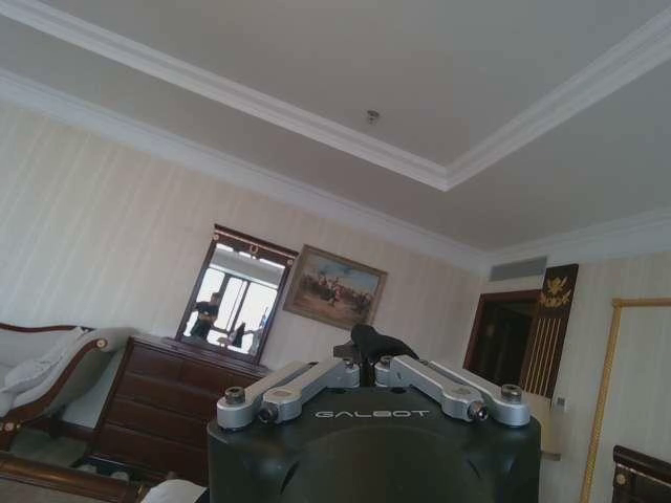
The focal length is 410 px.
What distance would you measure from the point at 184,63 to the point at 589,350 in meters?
3.076

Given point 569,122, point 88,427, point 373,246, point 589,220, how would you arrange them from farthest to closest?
point 373,246 > point 88,427 > point 589,220 > point 569,122

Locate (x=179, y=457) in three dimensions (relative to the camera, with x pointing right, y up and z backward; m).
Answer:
(-1.063, -1.357, -2.783)

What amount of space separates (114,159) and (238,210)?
108.1 centimetres

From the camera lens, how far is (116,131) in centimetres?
343.5

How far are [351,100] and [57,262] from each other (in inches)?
102.17

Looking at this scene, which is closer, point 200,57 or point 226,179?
point 200,57

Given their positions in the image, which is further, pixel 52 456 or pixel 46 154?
pixel 46 154

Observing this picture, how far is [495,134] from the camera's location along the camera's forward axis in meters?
2.313

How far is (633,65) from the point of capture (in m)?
1.521

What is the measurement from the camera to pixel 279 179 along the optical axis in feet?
12.069

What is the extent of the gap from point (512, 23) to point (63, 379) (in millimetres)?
3002

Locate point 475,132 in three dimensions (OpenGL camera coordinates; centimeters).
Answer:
(79.8, 71.9, -237.4)

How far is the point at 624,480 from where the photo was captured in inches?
78.04

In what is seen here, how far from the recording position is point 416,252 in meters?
3.890

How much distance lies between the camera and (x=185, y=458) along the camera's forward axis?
279.0 cm

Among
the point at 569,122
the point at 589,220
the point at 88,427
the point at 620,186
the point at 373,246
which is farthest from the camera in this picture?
the point at 373,246

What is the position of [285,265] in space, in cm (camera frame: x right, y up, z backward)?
(-44.0, -7.2, -356.3)

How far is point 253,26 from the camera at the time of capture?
6.756ft

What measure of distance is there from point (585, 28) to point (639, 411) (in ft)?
6.067

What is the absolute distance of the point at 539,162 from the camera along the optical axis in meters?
2.242

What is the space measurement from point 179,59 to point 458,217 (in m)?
2.309

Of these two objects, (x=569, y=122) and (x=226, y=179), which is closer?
(x=569, y=122)
